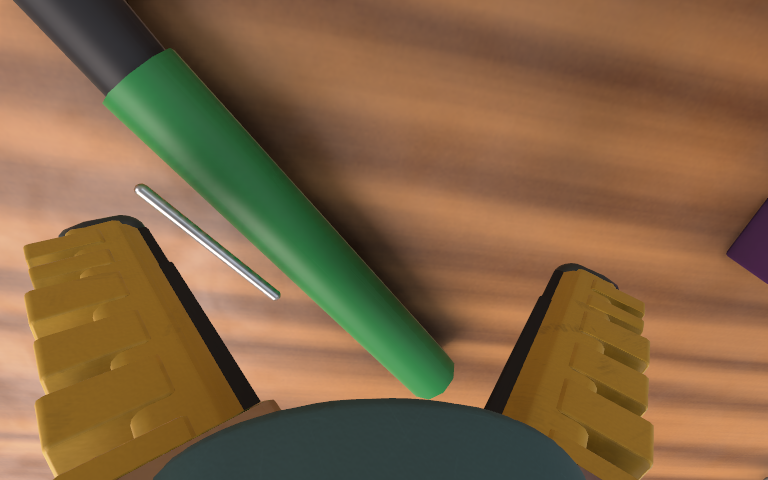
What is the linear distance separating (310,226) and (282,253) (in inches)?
0.53

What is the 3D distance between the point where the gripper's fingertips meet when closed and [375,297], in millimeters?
39

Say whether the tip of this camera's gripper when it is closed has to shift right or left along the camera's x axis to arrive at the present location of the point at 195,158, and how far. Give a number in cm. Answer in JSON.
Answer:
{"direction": "left", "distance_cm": 4.9}

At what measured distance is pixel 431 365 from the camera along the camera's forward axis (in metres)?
0.18

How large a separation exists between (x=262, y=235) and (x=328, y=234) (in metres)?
0.02

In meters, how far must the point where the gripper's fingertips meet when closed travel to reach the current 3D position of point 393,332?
0.05

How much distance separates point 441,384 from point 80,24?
0.18m

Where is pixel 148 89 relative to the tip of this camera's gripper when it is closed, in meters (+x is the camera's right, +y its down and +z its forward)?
(-0.057, -0.054, -0.012)

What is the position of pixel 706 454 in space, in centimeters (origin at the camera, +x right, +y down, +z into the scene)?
(23.4, 15.6, 28.3)

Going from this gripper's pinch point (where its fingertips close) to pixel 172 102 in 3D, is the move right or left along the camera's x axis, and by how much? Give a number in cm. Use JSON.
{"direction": "left", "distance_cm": 5.2}

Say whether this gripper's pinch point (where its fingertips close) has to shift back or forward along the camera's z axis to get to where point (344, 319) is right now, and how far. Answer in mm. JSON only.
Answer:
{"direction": "forward", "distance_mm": 37}

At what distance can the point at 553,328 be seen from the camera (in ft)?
0.29

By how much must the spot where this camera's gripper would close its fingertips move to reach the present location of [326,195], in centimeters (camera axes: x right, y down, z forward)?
(-1.5, -3.0, 3.5)

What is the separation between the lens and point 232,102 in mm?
131

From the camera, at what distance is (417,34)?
0.408 feet

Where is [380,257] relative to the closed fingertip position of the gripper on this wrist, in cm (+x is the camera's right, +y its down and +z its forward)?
(0.6, -0.5, 5.2)

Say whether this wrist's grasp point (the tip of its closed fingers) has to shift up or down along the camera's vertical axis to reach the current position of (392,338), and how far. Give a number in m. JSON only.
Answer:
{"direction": "down", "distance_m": 0.028}

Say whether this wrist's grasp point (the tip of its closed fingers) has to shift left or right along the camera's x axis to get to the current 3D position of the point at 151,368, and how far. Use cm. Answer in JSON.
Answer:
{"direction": "left", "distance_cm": 3.0}

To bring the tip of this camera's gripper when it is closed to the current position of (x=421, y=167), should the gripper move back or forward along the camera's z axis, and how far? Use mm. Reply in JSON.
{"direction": "forward", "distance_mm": 31}

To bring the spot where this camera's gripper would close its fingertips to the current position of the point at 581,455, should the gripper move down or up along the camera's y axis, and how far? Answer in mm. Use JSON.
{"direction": "down", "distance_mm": 21}
